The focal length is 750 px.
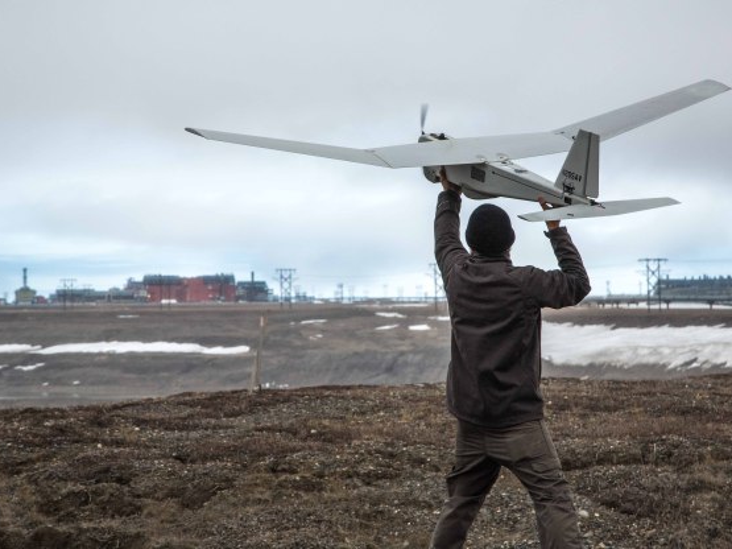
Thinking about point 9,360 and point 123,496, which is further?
point 9,360

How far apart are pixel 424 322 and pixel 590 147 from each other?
61.1 m

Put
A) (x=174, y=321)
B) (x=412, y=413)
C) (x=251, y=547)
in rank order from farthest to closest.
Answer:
(x=174, y=321) → (x=412, y=413) → (x=251, y=547)

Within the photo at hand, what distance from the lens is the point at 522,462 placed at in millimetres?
5413

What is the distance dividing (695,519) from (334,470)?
543cm

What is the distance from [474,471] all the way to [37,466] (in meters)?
9.46

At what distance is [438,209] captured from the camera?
20.4 ft

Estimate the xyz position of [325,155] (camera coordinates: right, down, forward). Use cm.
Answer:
(-37, -108, 679)

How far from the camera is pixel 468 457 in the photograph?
570cm

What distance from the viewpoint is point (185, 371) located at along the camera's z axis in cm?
4527

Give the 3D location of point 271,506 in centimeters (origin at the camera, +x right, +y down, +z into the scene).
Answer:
(-130, 316, 1023)

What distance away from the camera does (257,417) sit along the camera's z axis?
61.8 feet

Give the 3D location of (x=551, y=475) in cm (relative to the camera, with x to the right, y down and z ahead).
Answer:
(135, 146, 538)

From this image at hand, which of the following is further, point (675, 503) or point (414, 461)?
point (414, 461)

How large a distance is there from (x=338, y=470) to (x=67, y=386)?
34.2 metres

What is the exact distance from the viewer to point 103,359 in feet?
161

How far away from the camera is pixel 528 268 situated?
544cm

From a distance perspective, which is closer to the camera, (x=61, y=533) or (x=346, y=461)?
(x=61, y=533)

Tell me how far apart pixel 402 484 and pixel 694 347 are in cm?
3195

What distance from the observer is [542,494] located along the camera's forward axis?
5.35 m

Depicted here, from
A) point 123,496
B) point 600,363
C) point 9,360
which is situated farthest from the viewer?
point 9,360

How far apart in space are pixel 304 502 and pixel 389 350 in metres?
39.4

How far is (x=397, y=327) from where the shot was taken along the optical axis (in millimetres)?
63148
